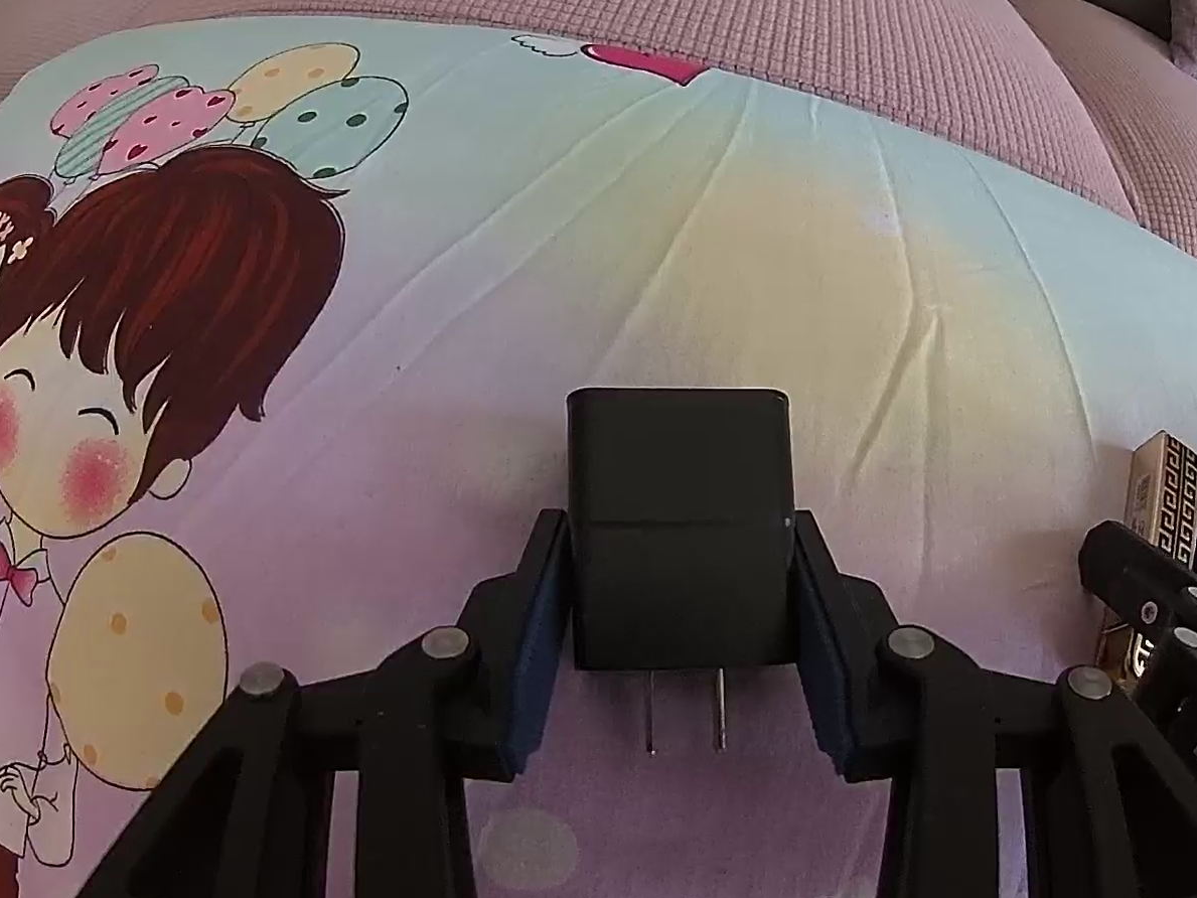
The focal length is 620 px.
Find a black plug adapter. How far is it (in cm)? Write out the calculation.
Pixel: (681, 515)
Endpoints: (680, 390), (682, 669)
Size in the image = √((682 − 680)² + (669 − 390)²) = 279 px
Actual size ≈ 4.9 cm
Distance from the camera = focal length × actual size ÷ size in the image = 620 × 4.9 ÷ 279 = 10.9 cm
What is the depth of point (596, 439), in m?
0.107
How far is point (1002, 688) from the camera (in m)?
0.070
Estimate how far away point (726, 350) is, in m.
0.151
